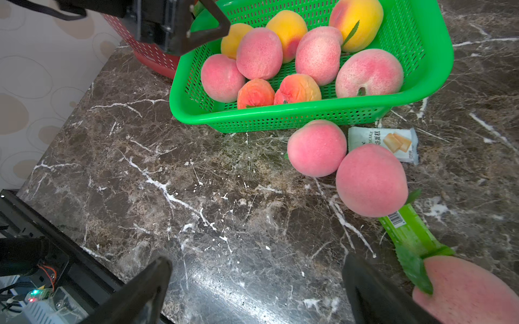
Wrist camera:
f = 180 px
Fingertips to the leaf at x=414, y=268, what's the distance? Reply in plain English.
About 7.8 inches.
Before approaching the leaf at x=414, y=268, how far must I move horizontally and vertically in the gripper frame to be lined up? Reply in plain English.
To line the gripper up with the leaf at x=414, y=268 in its own frame, it should move 6.4 inches to the right and 3.7 inches down.
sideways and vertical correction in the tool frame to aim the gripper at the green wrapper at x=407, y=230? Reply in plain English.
Go 7.0 inches to the right and 3.1 inches down.
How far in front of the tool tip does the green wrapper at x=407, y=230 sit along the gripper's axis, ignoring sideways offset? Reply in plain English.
3.9 inches from the fingertips.
